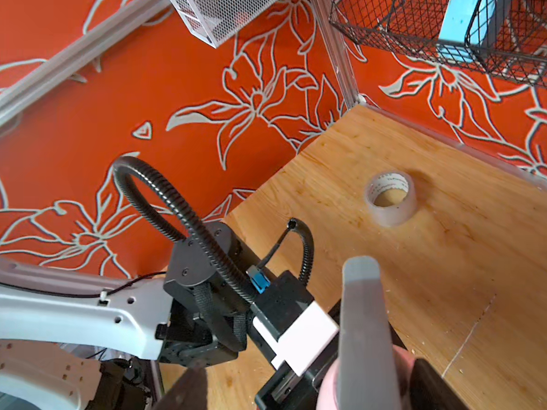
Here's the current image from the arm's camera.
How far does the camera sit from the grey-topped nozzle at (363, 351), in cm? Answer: 8.8 centimetres
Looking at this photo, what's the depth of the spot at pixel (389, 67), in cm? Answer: 66.7 centimetres
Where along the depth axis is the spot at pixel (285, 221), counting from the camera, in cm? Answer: 70.2 centimetres
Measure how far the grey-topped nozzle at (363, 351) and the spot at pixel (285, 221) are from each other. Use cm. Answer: 61.4 centimetres
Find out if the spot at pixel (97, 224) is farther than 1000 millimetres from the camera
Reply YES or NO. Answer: NO
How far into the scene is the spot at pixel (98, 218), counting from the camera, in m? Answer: 0.735 metres
